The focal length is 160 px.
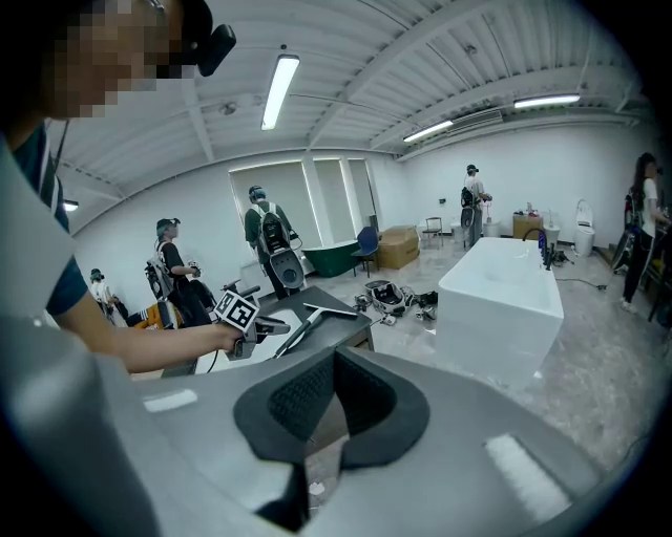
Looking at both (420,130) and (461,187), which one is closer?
(420,130)

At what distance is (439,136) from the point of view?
3.01 m

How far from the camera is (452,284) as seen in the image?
0.87 m

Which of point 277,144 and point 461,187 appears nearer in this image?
point 277,144

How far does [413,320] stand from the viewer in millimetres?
1477

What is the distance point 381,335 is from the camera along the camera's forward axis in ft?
4.67

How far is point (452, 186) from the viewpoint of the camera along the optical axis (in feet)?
11.51

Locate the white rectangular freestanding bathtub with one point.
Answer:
[499, 282]

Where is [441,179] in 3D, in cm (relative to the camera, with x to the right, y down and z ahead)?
(302.4, -250.0, 368.2)

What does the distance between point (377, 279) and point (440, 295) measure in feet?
5.62

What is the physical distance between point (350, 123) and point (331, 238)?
2.55 metres

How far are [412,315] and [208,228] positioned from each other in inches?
139.83

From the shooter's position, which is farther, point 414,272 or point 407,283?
point 414,272

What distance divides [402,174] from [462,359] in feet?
17.89

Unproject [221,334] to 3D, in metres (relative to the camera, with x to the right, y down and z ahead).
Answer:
(-0.288, 0.168, 0.334)

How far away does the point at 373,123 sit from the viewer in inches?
103.50

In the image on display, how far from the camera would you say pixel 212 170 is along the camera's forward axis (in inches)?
90.28

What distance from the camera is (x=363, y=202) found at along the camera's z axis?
4195 mm
